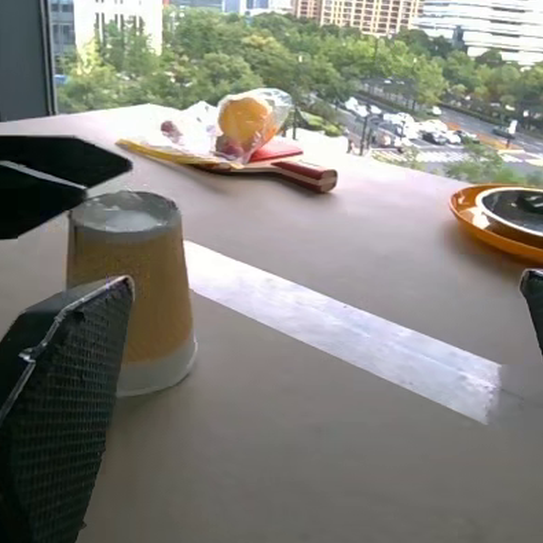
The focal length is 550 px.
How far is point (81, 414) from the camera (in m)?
0.08
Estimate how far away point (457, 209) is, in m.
0.54
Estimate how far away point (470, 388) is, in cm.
29.9
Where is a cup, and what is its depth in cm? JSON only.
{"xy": [124, 233], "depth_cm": 25.2}
